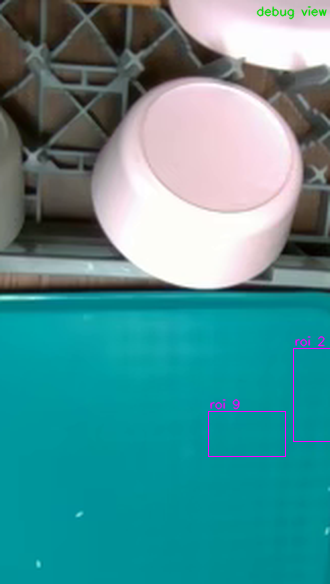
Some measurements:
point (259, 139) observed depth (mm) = 352
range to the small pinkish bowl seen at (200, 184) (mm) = 337
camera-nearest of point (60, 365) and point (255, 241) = point (255, 241)
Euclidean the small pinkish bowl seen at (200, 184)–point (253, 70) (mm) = 135
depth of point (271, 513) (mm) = 527
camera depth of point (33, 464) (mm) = 490
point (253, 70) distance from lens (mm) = 432
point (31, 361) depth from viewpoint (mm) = 470
